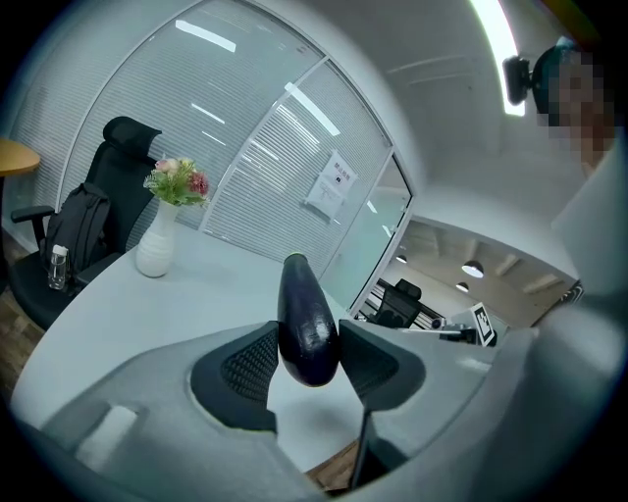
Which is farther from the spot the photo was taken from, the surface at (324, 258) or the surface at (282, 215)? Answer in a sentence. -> Out of the surface at (324, 258) and the surface at (282, 215), the one further from the camera is the surface at (324, 258).
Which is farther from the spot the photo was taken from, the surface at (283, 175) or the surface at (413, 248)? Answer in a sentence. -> Out of the surface at (283, 175) and the surface at (413, 248), the one further from the camera is the surface at (413, 248).
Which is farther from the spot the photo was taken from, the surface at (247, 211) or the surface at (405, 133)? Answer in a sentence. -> Out of the surface at (247, 211) and the surface at (405, 133), the one further from the camera is the surface at (405, 133).
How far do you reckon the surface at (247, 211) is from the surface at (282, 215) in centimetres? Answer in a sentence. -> The surface at (282, 215) lies at a distance from the surface at (247, 211) of about 23.5 cm.
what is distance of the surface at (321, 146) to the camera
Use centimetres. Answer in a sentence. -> The surface at (321, 146) lies at roughly 95.9 cm from the camera.
